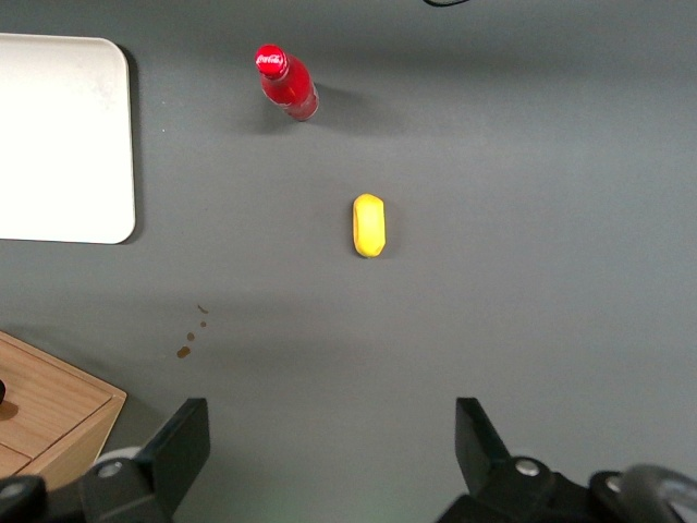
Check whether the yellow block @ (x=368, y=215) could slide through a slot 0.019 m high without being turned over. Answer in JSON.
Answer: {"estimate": false}
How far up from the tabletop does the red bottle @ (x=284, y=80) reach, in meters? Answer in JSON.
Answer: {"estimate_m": 0.177}
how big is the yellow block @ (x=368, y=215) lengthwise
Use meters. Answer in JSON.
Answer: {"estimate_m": 0.083}
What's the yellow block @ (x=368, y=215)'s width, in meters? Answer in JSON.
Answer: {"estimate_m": 0.041}
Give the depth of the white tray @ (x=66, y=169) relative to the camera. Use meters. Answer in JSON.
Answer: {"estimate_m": 0.565}
